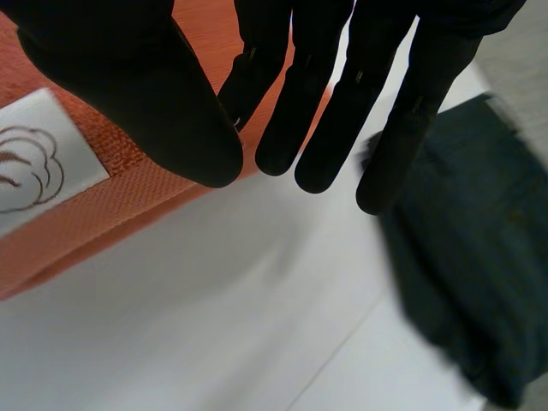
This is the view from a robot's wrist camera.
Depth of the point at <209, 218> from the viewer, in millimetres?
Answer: Roughly 219 mm from the viewpoint.
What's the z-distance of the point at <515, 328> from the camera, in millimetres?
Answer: Around 254 mm.
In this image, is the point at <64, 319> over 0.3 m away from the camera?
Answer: no
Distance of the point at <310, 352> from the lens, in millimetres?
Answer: The point at <310, 352> sits about 232 mm away.
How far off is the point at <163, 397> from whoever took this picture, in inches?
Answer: 7.7 in, roughly.
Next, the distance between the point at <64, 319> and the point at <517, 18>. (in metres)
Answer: It's about 0.670 m.
